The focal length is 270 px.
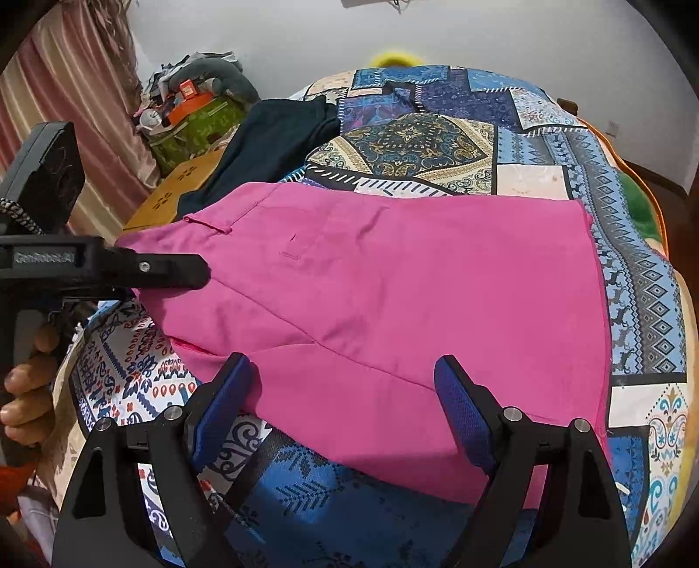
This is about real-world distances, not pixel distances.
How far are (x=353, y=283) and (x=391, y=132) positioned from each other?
0.276m

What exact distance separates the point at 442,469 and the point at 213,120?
68.37 inches

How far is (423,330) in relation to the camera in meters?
0.135

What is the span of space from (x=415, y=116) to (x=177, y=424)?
0.438 meters

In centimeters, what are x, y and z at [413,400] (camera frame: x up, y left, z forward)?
(-4.7, -3.0, 10.4)

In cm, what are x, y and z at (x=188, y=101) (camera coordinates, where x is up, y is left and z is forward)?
(105.1, 85.6, 104.9)

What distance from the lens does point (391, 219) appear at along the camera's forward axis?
0.676ft

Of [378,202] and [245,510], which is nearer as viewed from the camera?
[245,510]

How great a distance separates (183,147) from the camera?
4.182ft

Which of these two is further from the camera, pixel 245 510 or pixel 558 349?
pixel 558 349

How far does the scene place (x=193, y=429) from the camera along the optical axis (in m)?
0.064

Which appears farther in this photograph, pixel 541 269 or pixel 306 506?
pixel 541 269

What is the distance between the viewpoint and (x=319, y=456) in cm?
9.0

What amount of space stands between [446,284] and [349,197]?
0.392 feet

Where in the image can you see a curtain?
(65, 109)

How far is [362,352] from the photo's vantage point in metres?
0.125

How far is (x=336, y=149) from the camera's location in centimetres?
32.8

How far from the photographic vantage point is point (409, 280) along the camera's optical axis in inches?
6.33
